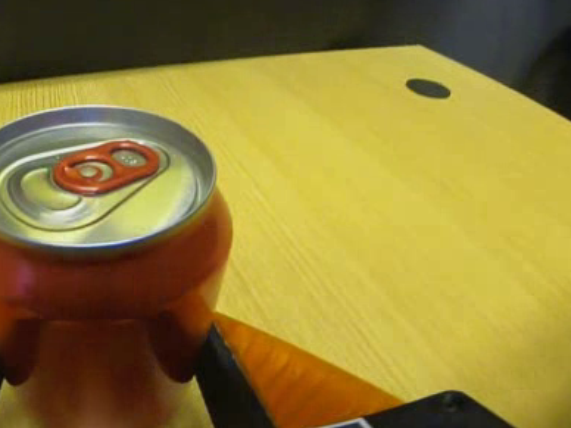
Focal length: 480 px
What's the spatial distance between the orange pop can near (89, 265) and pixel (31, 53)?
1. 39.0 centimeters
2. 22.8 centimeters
1.
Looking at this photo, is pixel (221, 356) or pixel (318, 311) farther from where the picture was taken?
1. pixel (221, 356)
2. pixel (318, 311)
2.
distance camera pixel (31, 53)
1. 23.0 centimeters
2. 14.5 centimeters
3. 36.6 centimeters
3.
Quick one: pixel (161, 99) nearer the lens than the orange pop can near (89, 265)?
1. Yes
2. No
2.
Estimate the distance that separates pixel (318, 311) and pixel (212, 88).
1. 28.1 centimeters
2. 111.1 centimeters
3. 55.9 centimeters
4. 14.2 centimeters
1.
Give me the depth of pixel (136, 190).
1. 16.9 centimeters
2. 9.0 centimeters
2.
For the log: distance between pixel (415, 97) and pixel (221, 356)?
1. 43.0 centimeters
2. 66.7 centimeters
1.
